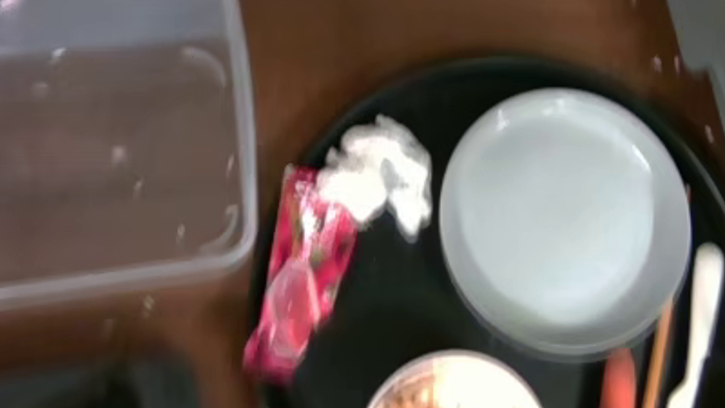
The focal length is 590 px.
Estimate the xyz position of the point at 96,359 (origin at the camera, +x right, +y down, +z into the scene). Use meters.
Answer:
(-0.169, 0.100, 0.400)

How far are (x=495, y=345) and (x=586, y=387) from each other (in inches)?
2.82

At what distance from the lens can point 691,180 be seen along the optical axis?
43.0 cm

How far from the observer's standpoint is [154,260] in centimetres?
41.2

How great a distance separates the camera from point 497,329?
0.406 meters

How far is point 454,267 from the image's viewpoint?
41.2 cm

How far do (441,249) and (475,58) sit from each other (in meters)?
0.147

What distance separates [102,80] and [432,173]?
0.791 feet

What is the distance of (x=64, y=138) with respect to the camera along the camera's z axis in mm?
421

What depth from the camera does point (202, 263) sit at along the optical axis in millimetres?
388

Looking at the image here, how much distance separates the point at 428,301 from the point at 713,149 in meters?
0.261

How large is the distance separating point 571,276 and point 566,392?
0.267ft

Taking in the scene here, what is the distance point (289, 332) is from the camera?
381 mm

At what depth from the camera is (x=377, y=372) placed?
0.402 m

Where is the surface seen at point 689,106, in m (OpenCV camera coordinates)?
(0.266, -0.079, 0.450)

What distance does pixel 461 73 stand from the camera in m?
0.438

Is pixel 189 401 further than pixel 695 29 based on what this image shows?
No

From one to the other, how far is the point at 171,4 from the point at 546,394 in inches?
14.25

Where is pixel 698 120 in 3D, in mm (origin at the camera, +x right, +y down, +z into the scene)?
(273, -67, 448)

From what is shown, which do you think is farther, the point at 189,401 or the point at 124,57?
the point at 124,57
